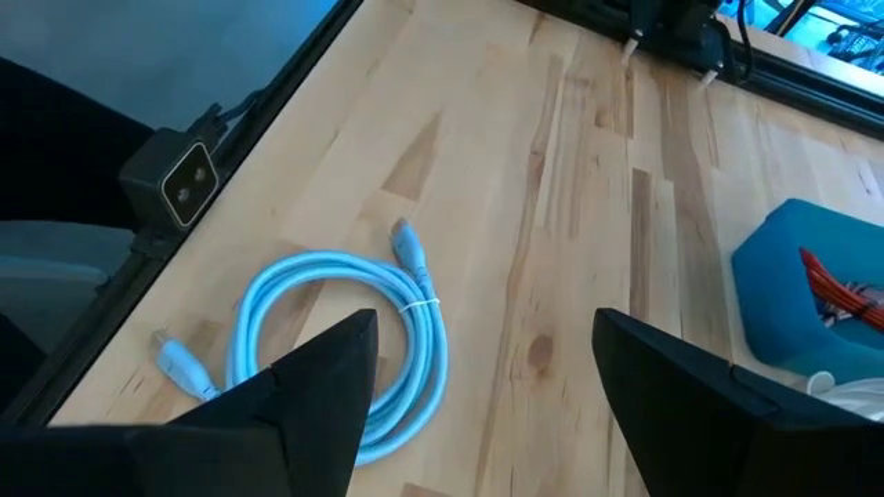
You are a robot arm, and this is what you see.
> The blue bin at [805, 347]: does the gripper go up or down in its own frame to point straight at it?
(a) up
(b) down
(b) down
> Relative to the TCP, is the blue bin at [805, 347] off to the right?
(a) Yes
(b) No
(a) Yes
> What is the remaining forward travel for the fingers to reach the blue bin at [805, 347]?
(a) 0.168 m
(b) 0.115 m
(a) 0.168 m
